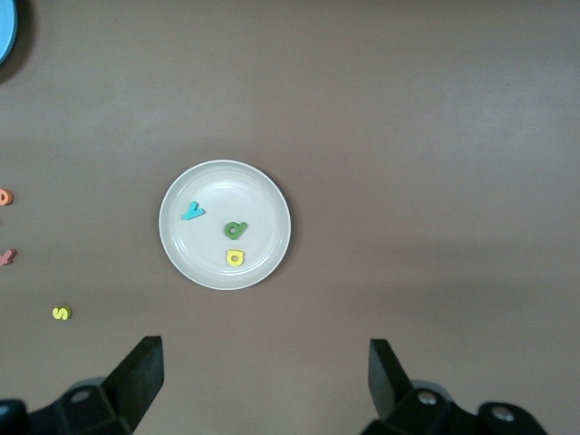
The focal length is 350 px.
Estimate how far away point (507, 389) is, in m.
0.583
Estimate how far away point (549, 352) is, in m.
0.574
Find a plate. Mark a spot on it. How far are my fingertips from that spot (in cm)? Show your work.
Where the fingertips would meet: at (269, 346), depth ≈ 16.4 cm
Plate: at (224, 215), depth ≈ 54.3 cm
Ahead = object depth - fingertip depth = 54.3 - 16.4 = 37.9 cm
Right of the fingertips ≈ -9.4 cm
Down from the fingertips ≈ -6.5 cm
Total distance = sqrt(ahead^2 + right^2 + down^2) = sqrt(37.9^2 + (-9.4)^2 + (-6.5)^2) = 39.6 cm
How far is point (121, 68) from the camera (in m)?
0.516
